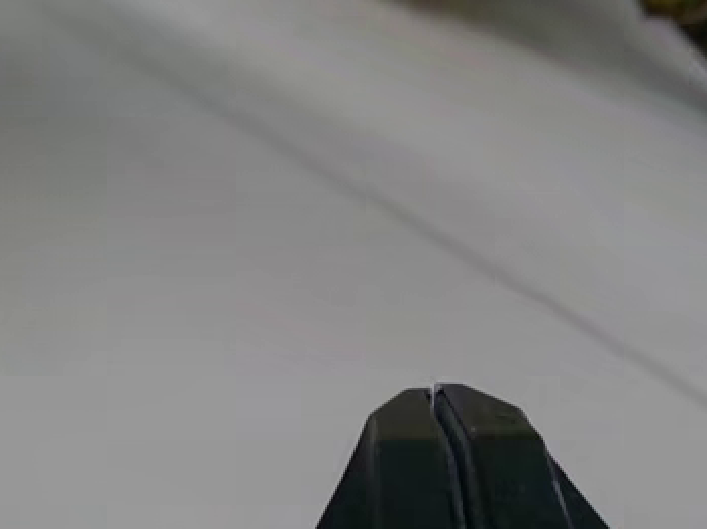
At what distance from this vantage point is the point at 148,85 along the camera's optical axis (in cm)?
29.5

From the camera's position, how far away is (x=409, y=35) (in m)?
0.407

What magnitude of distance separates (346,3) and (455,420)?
1.174 ft

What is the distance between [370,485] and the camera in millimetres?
71

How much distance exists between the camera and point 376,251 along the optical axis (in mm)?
268

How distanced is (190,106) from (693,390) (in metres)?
0.202

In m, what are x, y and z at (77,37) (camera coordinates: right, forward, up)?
(-0.102, 0.303, 0.083)

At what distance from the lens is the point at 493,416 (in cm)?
7.8

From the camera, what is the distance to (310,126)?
31.1 cm

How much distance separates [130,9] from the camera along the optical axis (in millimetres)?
329

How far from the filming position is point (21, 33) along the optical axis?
29.3cm

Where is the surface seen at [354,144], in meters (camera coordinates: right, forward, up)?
(0.000, 0.311, 0.045)

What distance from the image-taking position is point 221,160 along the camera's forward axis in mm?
276

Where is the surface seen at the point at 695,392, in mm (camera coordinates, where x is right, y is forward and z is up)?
(115, 263, -43)
